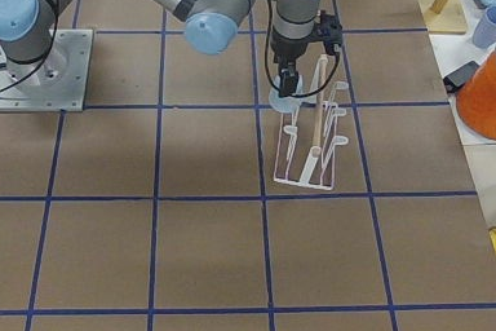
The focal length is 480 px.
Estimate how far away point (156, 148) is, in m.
1.122
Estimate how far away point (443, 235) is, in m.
1.012
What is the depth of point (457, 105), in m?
1.230
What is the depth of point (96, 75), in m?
1.228
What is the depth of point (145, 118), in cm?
116.3
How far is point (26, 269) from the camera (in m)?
0.984
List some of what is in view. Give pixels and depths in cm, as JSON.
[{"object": "black power adapter", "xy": [450, 83], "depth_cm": 126.1}, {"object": "wooden mug tree stand", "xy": [446, 3], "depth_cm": 141.9}]
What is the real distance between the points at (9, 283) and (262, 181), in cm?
57.5
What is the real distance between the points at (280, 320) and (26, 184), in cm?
62.5
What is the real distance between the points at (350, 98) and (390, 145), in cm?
15.1
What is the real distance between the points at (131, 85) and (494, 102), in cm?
86.9
